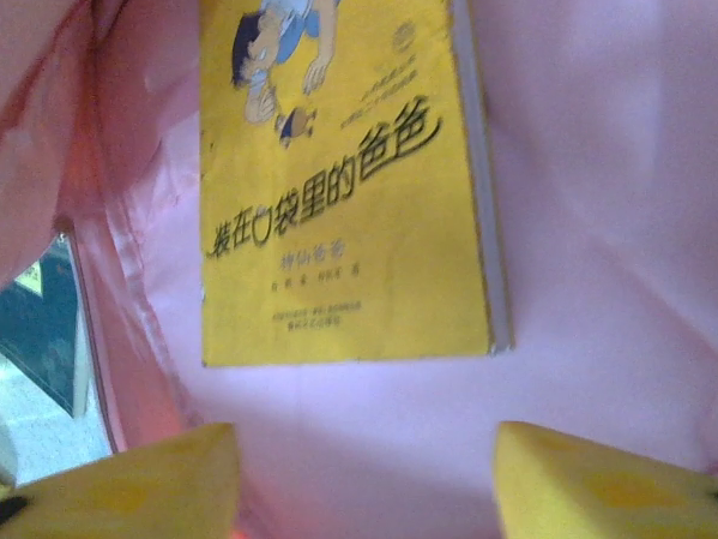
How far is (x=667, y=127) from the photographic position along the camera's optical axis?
12.1 centimetres

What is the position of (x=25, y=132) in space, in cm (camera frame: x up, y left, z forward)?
(6.6, 16.1, 22.5)

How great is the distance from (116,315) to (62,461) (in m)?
0.25

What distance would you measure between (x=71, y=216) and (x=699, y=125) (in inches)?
11.75

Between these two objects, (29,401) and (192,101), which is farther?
(29,401)

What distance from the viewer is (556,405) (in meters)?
0.14

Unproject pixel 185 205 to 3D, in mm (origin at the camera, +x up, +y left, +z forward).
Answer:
(33, 91, 245)

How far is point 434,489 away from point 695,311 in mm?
99

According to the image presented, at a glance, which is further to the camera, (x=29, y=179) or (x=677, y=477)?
(x=29, y=179)

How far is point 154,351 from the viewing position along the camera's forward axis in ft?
0.82

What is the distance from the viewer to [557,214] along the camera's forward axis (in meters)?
0.14

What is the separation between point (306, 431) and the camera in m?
0.19

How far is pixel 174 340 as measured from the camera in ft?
0.80

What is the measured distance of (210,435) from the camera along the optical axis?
8.3cm

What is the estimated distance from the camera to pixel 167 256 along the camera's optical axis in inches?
9.91

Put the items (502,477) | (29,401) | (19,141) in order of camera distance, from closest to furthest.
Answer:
(502,477) < (19,141) < (29,401)

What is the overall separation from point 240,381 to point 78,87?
21.0 centimetres

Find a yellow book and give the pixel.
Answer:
(335, 220)
